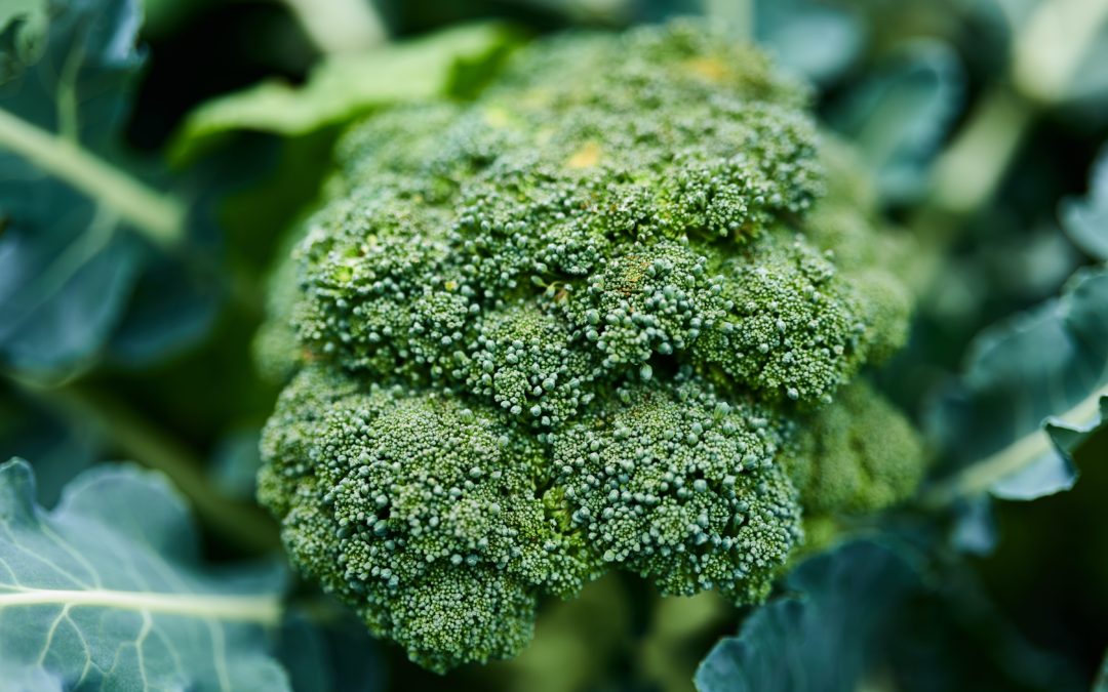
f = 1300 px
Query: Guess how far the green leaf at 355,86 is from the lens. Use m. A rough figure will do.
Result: About 0.31 metres
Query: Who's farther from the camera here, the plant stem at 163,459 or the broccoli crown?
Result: The plant stem
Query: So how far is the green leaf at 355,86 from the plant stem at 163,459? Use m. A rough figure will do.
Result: About 0.11 metres
